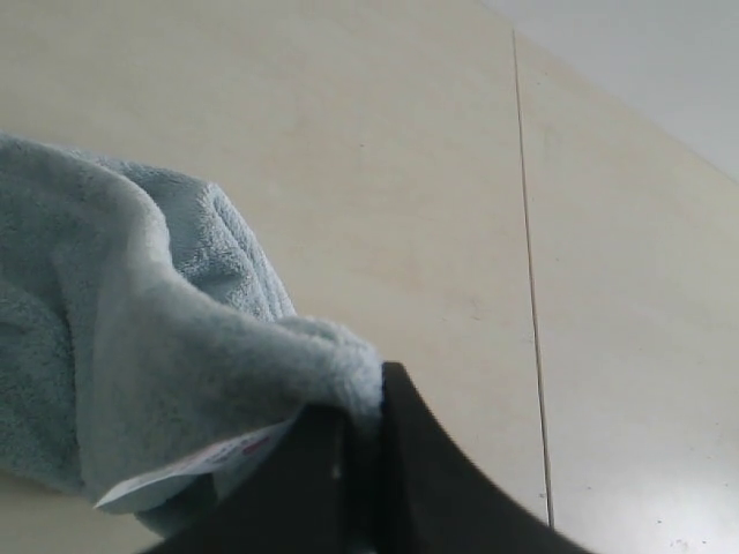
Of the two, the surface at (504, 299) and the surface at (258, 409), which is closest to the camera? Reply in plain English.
Of the two, the surface at (504, 299) and the surface at (258, 409), the one nearest the camera is the surface at (258, 409).

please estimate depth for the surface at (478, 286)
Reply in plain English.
The distance from the camera to the surface at (478, 286) comes out to 467 millimeters.

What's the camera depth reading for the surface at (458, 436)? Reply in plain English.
The estimated depth of the surface at (458, 436) from the camera is 396 millimeters.

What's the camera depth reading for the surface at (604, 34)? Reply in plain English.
Looking through the camera, the surface at (604, 34) is about 685 millimeters away.

